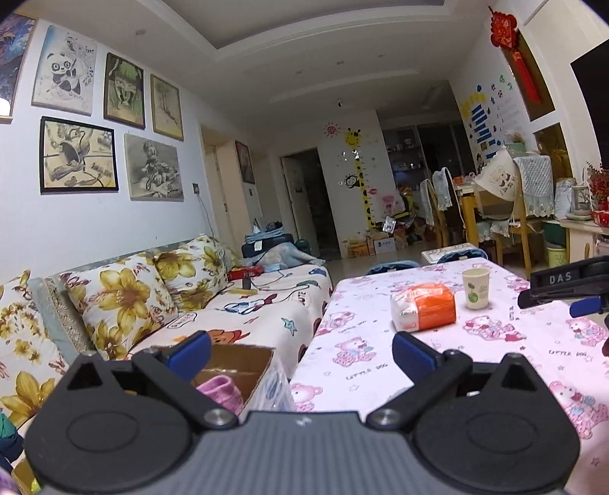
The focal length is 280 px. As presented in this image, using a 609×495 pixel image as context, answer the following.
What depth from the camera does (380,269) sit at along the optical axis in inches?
37.72

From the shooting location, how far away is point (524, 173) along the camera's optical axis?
1.182m

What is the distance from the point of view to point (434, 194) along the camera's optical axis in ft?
6.713

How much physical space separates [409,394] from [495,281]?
2.099 ft

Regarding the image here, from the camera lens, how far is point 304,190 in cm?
434.5

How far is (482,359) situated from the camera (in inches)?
11.95

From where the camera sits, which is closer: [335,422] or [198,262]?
[335,422]

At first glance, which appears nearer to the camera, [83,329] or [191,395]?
[191,395]

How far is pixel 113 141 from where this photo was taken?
109.3 centimetres

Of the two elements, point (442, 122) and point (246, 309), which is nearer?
point (246, 309)

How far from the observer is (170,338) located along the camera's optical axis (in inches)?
34.38

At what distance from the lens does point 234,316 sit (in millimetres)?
1038

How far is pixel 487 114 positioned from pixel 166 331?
2822 mm

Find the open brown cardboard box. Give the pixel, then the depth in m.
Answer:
(238,360), 0.291 m

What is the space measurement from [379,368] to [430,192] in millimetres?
2125

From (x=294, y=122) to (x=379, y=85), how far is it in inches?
49.27

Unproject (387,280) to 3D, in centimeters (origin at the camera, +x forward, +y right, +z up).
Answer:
(80.3, 24.5, -3.2)

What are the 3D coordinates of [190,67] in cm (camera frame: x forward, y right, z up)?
(156.3, -80.9, 145.6)
